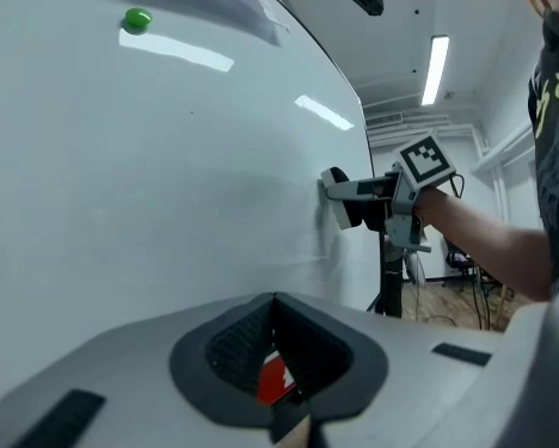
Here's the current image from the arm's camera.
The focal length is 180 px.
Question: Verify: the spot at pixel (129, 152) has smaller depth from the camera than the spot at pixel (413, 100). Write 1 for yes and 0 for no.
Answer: 1

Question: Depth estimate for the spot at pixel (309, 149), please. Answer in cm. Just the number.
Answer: 31.0

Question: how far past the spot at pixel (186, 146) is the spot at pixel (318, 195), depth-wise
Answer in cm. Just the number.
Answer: 17.4

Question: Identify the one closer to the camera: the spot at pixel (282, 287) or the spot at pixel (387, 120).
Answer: spot at pixel (282, 287)

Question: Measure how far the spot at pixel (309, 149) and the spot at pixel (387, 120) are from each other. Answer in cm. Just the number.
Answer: 400.5

